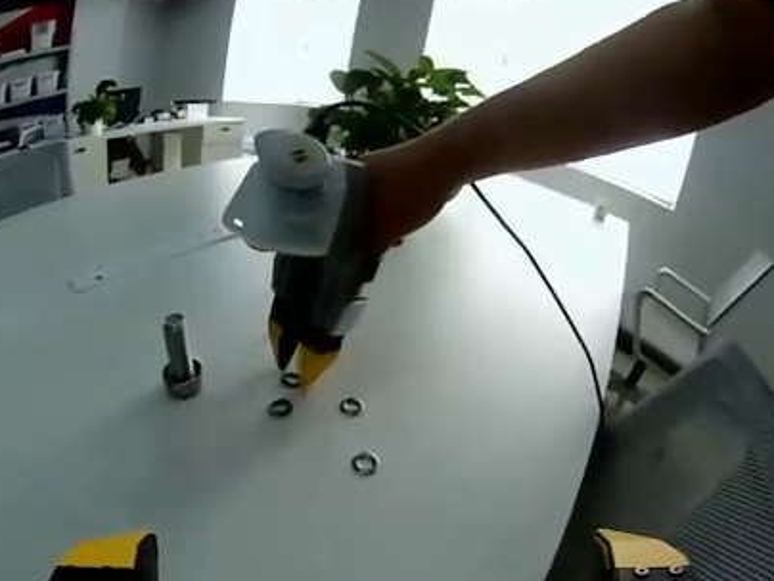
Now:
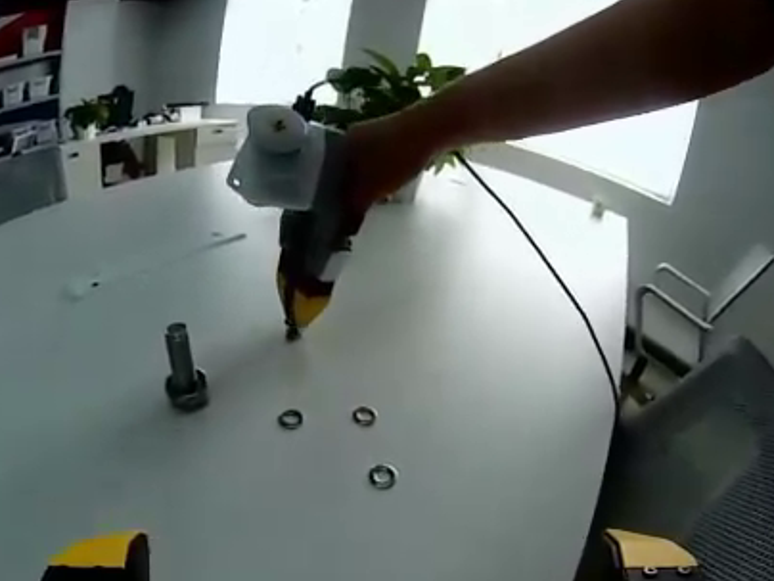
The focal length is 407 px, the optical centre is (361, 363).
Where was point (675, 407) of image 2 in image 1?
[660, 408]
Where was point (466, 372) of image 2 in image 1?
[454, 370]
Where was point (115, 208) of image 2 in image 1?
[120, 204]
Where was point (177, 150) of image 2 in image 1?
[183, 147]
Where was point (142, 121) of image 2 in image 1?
[149, 118]
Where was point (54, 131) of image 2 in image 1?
[61, 126]
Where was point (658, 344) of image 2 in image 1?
[656, 348]
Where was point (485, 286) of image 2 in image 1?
[479, 287]
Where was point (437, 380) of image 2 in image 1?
[425, 377]
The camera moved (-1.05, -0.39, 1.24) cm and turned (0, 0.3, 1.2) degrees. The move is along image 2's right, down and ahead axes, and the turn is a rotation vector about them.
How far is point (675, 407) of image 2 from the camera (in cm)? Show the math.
Same point in image 1: (660, 408)
Lens distortion: too large to triangulate
Estimated depth: about 28.2 cm
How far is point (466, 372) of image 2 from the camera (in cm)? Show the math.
Same point in image 1: (454, 370)
Lens distortion: small
Without the rotation = (454, 370) rotated by (0, -0.3, -1.2) degrees = (452, 368)
Parallax in x = 452 - 466 = -14 px
Pixels from centre = 452 - 361 = 91 px
Depth = (focal length * move right - pixels from centre * move ahead) / parallax = (407 * (-1.05) - 91 * 1.24) / (-14) = (-427.35 - 112.84) / (-14) = -540.19 / (-14) = 38.6 cm
